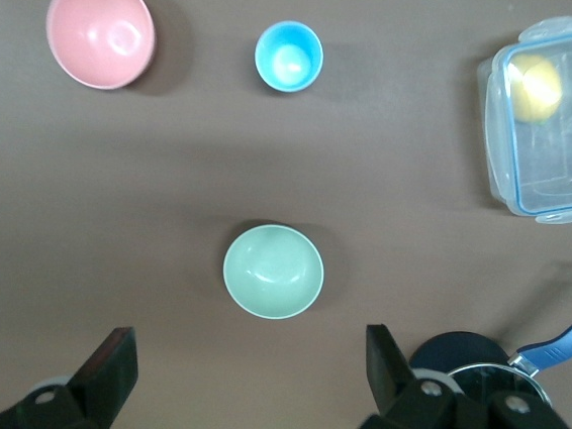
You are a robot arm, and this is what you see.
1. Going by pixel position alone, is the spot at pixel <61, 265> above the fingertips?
yep
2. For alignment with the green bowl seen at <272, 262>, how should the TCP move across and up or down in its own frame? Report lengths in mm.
right by 6 mm / down by 96 mm
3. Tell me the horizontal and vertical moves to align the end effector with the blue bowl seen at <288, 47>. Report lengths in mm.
right by 27 mm / up by 200 mm
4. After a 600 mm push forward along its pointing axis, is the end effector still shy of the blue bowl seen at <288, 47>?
nope
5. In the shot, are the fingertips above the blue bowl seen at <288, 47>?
nope
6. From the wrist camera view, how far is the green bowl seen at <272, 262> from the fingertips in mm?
approx. 409 mm
